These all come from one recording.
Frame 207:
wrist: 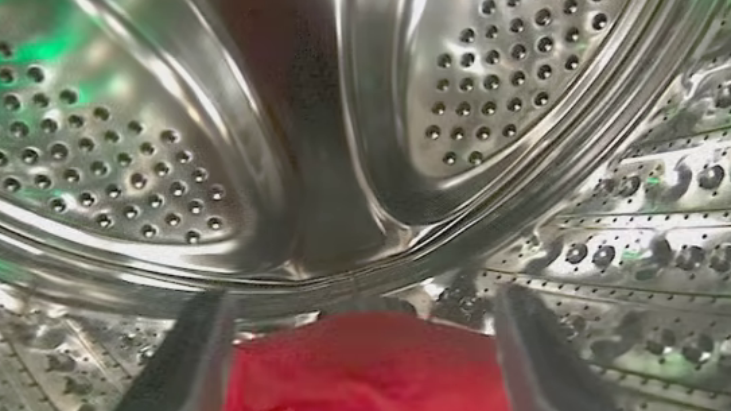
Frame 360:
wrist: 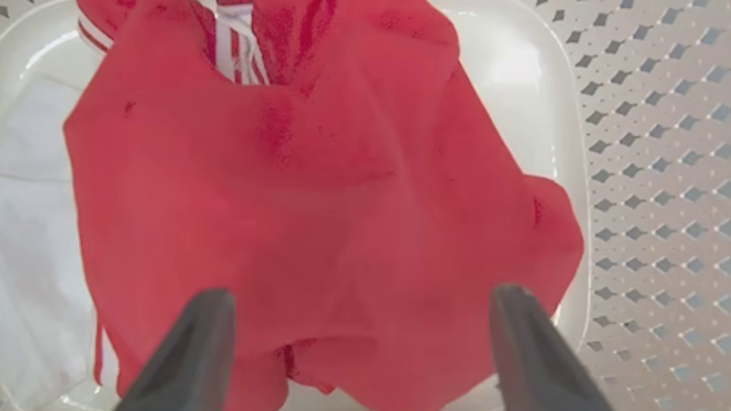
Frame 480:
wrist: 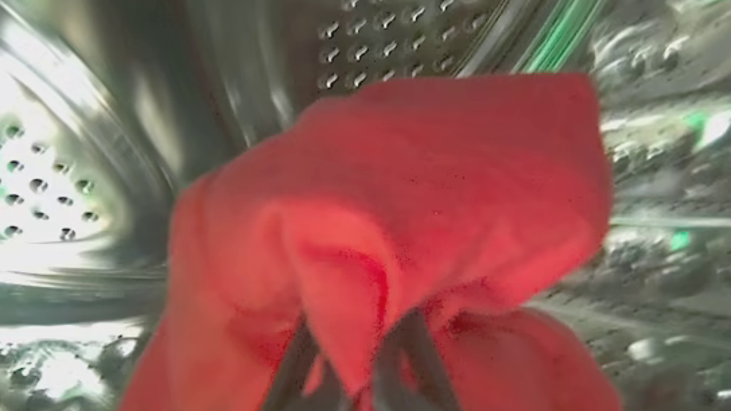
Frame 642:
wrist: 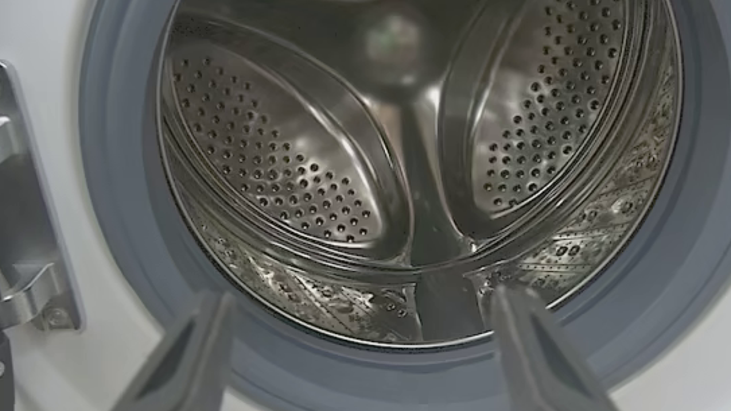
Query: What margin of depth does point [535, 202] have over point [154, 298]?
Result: 395 mm
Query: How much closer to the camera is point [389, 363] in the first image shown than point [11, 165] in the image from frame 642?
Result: 95 mm
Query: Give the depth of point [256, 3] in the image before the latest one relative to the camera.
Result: 349 mm
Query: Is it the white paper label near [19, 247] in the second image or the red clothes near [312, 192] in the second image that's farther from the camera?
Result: the white paper label
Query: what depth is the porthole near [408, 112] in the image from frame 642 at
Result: 712 mm
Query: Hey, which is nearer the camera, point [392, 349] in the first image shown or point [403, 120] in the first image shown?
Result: point [392, 349] in the first image shown
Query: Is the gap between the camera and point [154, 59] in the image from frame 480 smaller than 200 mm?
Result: nope
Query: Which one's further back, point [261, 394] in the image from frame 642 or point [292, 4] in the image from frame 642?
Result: point [292, 4] in the image from frame 642
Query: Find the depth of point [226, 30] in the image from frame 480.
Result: 351 mm
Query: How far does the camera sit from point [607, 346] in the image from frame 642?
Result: 371 mm
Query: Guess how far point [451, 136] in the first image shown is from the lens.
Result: 427 mm
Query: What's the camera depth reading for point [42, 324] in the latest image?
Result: 362 mm
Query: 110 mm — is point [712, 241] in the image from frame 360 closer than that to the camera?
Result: nope
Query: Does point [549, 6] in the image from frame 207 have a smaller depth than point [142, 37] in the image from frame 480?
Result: nope
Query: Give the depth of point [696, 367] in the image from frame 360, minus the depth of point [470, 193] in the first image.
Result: -215 mm
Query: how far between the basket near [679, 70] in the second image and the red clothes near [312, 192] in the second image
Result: 144 mm
